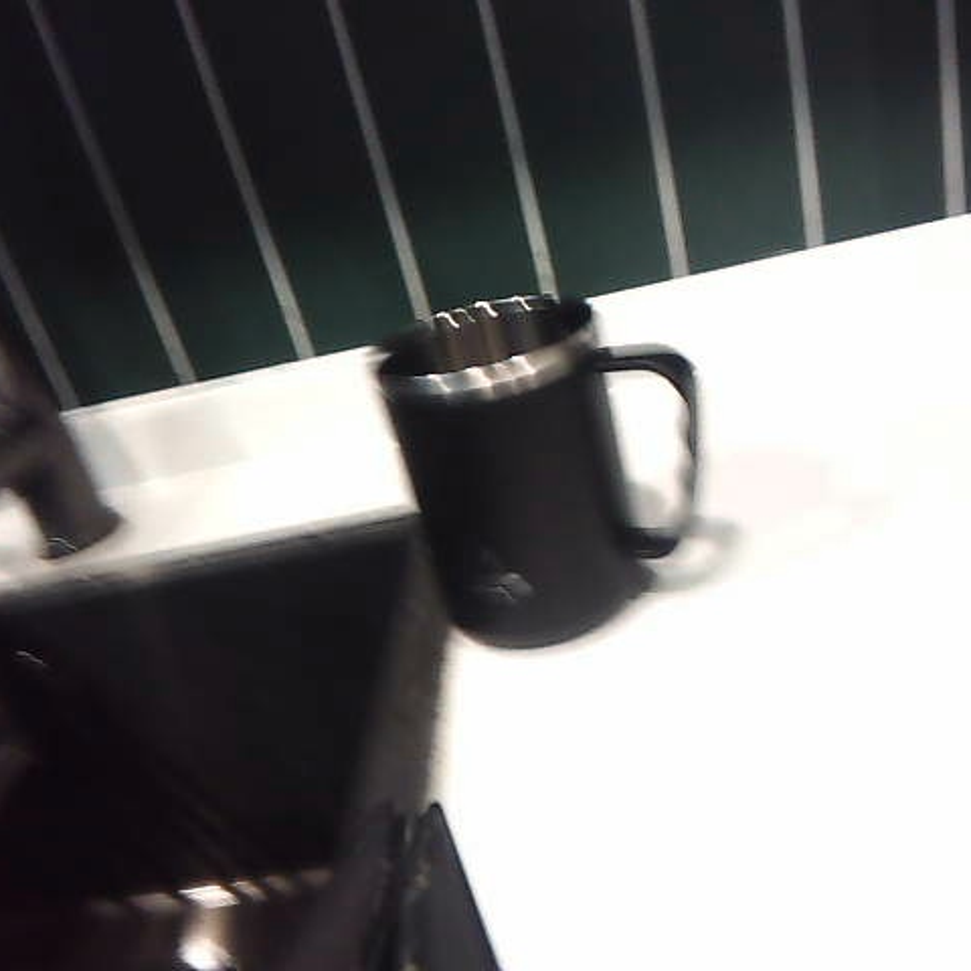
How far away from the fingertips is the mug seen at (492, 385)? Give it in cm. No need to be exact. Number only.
21
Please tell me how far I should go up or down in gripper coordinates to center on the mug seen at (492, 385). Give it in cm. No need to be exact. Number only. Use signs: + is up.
-5
